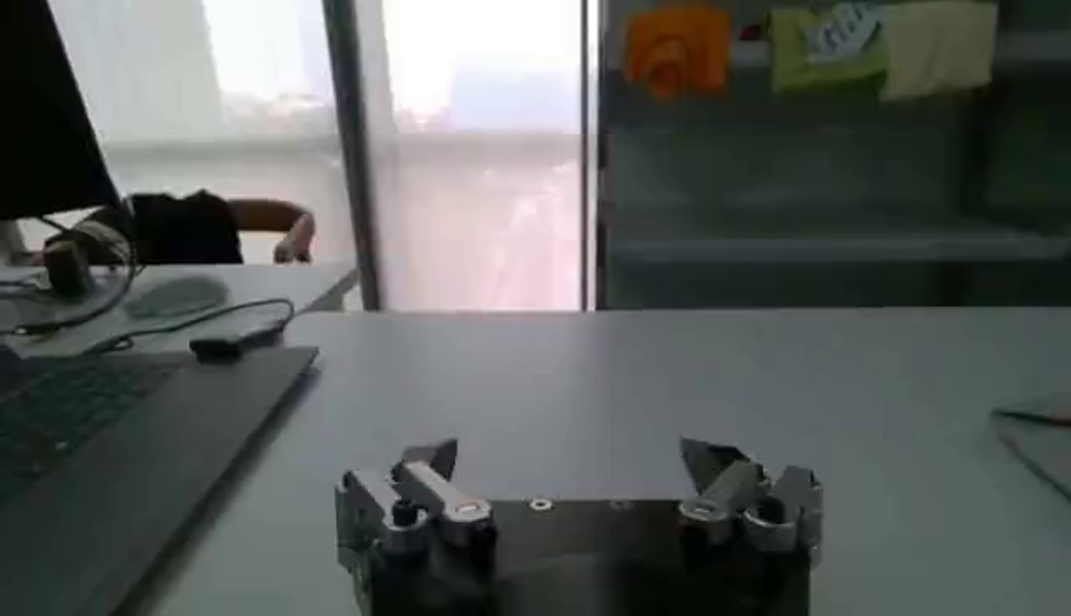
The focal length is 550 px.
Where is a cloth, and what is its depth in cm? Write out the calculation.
Location: (939, 32)
Edge pixels: (889, 50), (993, 50)
Apparent span = 993 - 889 = 104 px
Actual span ≈ 18.0 cm
Distance = focal length · actual span / apparent span = 550 · 18.0 / 104 = 95.2 cm
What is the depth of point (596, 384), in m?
0.430
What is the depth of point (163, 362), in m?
0.447
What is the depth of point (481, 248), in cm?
172.2
